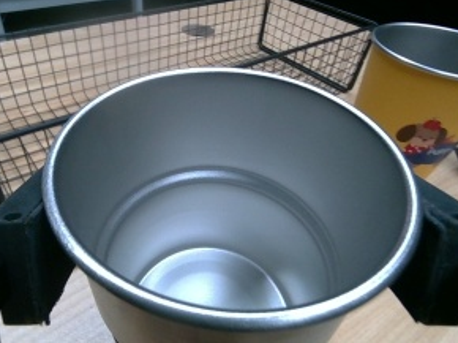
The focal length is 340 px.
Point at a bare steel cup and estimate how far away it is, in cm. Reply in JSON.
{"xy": [228, 225], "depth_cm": 11.6}
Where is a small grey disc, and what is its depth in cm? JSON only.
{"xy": [198, 30], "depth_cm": 50.4}
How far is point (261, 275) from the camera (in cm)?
11.3
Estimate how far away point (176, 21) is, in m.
0.527
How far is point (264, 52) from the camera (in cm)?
45.7
